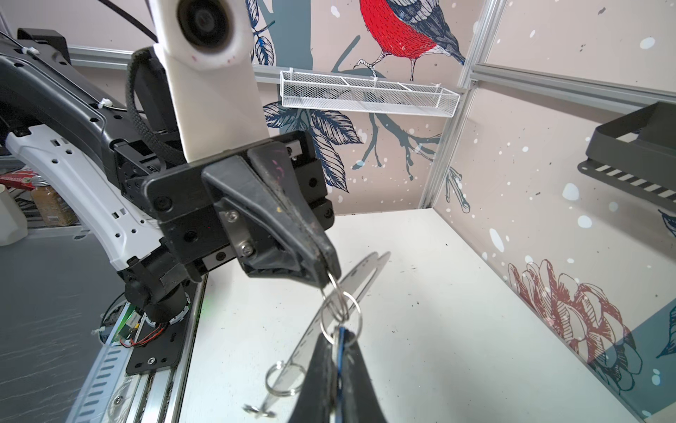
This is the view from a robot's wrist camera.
### How much distance lies between point <573, 208> and point <257, 332>, point to point, in centimeters? A rough figure will do. Tell me briefly.
They're about 68 centimeters apart.

### Camera distance of point <257, 332>, in centimeters? A rough figure will do. Tell me briefly.
Point <257, 332> sits about 44 centimeters away.

### how far away is point <573, 208> from the camera in this shot
(Unit: centimeters) A rough figure will do. Tell me briefly.
The depth is 50 centimeters.

### How far away does point <60, 212> sit from the point where this was shot, in centimeters? A rough figure will do. Tell me briefly.
It's about 58 centimeters away.

### Estimate how far point <475, 24> lies from point <396, 361> in the physical scene. (Unit: centimeters) A rough figure will do. Tell me briefly.
It's about 79 centimeters.

### How far would I have to move to get from point <461, 164> to point <230, 67> in a straight line, in centimeters? A rough figure will do. Tell me briefly.
Straight line: 79 centimeters.

### When you look at this picture and think about how far things are from the camera, which would you say is nearer, point <475, 24> or point <396, 361>? Tell me briefly.
It's point <396, 361>.

### How far away does point <230, 67> sit from the point where this was shot, in centimeters? A rough figure will do. Tell me briefly.
Its depth is about 12 centimeters.

